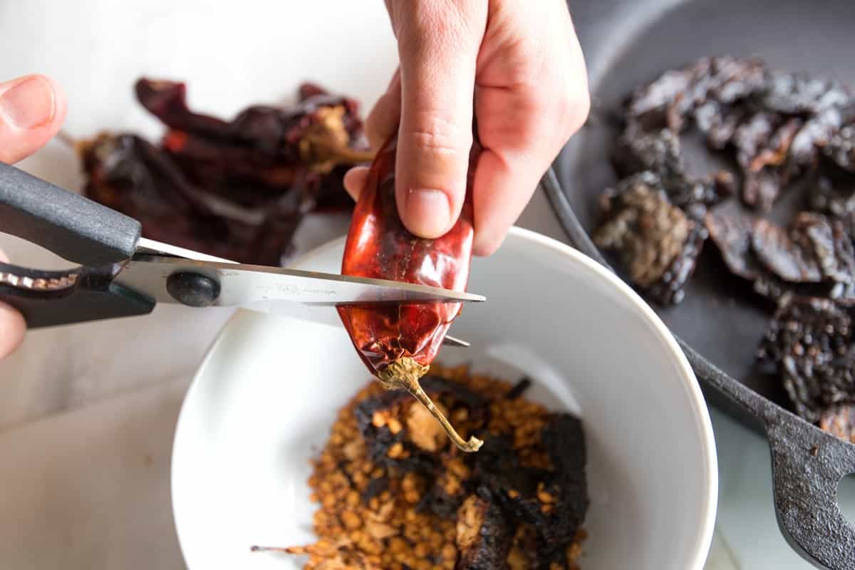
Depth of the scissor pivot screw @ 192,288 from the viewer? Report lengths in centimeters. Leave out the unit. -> 28.4
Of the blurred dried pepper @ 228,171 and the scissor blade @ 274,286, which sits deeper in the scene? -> blurred dried pepper
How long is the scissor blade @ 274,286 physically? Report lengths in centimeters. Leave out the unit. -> 10.6
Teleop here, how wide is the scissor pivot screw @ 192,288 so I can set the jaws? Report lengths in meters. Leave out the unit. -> 0.010
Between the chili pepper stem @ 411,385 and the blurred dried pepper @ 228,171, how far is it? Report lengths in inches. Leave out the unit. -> 7.7
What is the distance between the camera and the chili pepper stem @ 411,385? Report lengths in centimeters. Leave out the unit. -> 27.0
